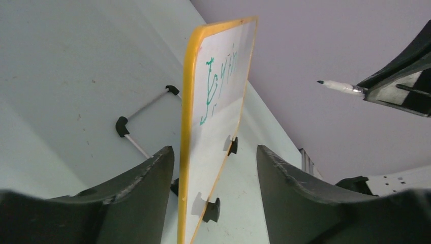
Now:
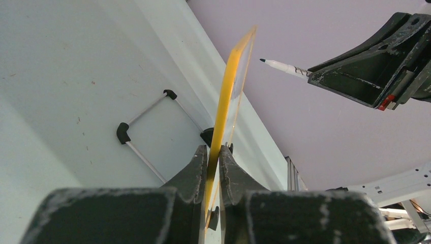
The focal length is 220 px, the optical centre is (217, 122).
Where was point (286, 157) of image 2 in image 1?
[300, 149]
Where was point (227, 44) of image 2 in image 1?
hidden
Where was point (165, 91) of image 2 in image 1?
[167, 87]
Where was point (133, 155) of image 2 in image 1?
[134, 148]
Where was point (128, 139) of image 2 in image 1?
[127, 132]
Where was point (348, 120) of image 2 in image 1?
[365, 107]
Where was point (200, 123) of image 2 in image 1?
hidden
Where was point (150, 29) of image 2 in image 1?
[151, 28]
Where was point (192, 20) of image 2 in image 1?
[196, 17]
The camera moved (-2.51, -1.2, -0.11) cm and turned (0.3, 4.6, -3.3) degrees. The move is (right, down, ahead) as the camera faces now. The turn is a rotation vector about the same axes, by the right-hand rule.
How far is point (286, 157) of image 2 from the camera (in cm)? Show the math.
Match in image 1: (300, 149)
Lens distortion: small
With the camera's turn undone = (300, 149) rotated by (-0.3, -4.6, 3.3) degrees = (279, 154)
Shift in x = 279 - 286 = -7 px, too small to triangulate
Estimated depth ≈ 86.8 cm
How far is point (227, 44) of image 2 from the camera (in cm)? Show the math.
Match in image 1: hidden, so can't triangulate
Estimated depth ≈ 80.4 cm
